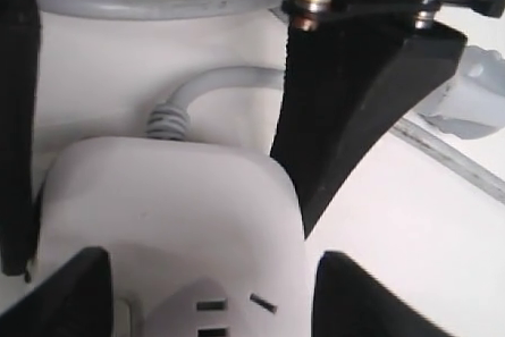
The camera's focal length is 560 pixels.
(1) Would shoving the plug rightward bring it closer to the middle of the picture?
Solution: No.
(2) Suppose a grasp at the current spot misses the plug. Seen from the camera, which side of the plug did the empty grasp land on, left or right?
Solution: Left.
